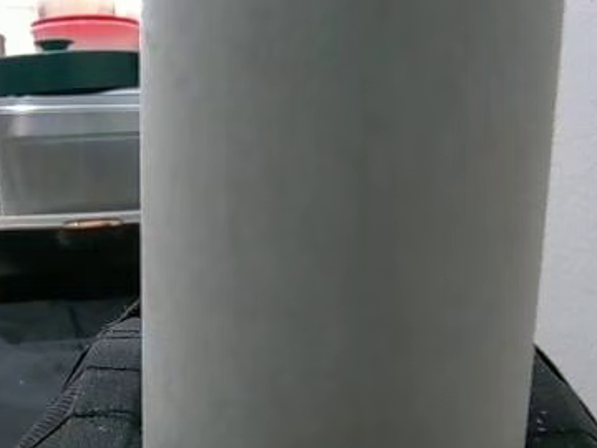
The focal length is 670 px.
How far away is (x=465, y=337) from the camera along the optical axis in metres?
0.06

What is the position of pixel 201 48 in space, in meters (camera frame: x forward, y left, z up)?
(0.058, 0.008, 0.015)

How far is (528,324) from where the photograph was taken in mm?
63

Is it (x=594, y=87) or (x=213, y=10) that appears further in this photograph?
(x=594, y=87)

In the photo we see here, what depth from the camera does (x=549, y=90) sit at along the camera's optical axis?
65 mm

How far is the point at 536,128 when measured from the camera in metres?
0.06

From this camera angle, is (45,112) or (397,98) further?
(45,112)

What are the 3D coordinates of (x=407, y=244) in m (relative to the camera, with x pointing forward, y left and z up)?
(0.057, -0.009, -0.002)

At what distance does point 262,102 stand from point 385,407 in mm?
27

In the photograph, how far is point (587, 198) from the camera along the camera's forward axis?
381 millimetres

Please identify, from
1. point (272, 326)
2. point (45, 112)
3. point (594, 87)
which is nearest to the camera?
point (272, 326)

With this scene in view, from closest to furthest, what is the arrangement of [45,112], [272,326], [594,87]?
[272,326]
[594,87]
[45,112]

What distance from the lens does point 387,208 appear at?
5.7cm

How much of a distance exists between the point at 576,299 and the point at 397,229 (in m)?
0.37

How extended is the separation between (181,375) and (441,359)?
0.073 feet

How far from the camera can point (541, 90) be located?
2.49 inches

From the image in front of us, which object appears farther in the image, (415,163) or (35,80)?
(35,80)

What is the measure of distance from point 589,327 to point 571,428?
34.3cm

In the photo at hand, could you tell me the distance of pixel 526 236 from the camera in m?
0.06

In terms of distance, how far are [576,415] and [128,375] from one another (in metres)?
0.05

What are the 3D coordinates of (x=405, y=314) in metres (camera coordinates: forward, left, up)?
(0.056, -0.009, -0.008)

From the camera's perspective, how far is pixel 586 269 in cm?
38.3
